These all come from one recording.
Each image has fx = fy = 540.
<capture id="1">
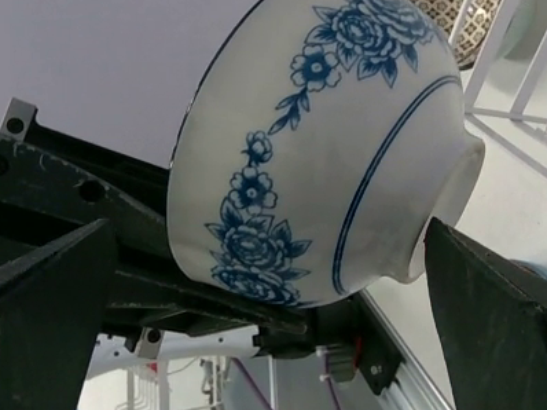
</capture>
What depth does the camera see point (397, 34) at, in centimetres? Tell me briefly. It's 13.9 cm away.
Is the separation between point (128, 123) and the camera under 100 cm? Yep.
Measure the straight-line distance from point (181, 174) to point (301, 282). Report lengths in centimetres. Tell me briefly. Estimated: 4.5 cm.
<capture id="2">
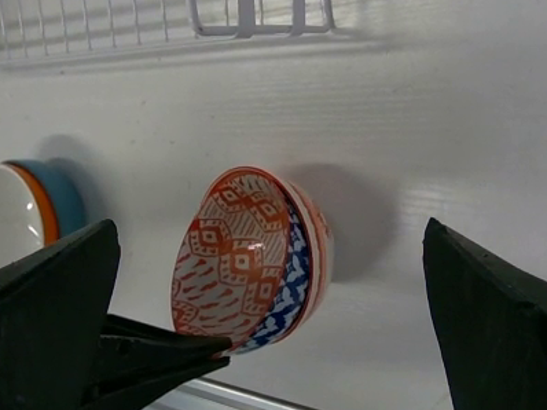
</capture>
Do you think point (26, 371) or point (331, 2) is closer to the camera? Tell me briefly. That would be point (26, 371).
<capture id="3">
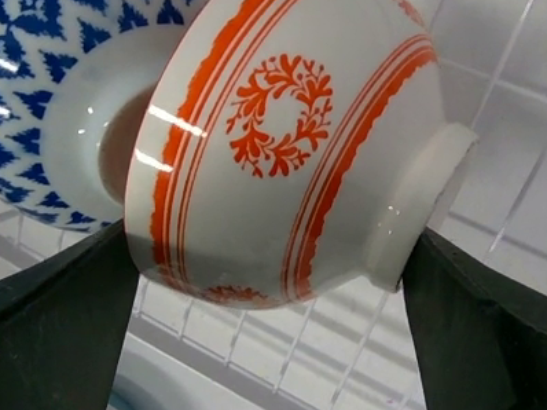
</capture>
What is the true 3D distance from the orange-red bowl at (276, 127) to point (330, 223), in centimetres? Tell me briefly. It's about 2.6 cm.
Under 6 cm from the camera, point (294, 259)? Nope.
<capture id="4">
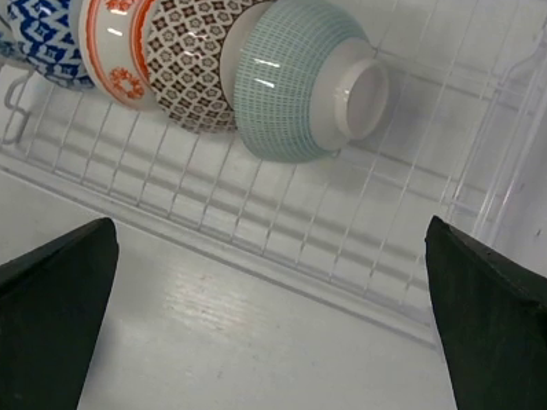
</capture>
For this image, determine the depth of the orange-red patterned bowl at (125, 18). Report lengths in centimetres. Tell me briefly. I'd estimate 32.4 cm.
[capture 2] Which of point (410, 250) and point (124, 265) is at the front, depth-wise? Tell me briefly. Pretty sure it's point (410, 250).
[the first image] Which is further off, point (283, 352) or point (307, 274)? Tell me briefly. Point (283, 352), by depth.
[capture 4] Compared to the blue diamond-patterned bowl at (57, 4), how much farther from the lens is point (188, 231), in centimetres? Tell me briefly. Point (188, 231) is farther by 12.6 cm.
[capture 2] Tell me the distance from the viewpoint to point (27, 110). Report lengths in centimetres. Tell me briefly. I'd estimate 53.9 cm.
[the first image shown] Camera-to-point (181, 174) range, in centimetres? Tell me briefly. Depth: 14.3 cm.
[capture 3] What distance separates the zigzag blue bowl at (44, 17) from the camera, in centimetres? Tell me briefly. Close to 14.0 cm.
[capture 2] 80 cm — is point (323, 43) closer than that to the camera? Yep.
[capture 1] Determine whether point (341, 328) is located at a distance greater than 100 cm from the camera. Nope.
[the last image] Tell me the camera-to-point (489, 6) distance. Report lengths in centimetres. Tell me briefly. 40.4 cm.
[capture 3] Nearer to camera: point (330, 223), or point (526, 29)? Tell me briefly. Point (330, 223) is closer to the camera.
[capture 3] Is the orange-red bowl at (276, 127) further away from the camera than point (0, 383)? Yep.
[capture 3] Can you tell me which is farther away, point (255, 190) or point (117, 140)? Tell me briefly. Point (117, 140) is more distant.
